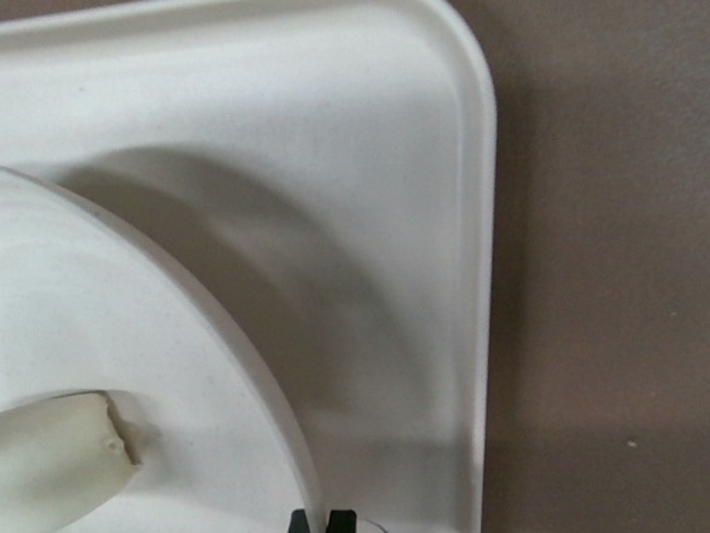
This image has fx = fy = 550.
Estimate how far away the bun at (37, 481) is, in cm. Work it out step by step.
Actual span ≈ 4.5 cm
Edge pixels: (3, 412), (60, 527)
Apparent span = √((60 − 3)² + (527 − 412)²) = 128 px
Distance from the camera = focal length × actual span / apparent span = 550 × 4.5 / 128 = 19.3 cm
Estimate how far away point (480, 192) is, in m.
0.139
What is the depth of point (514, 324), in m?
0.150
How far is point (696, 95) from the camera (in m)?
0.118
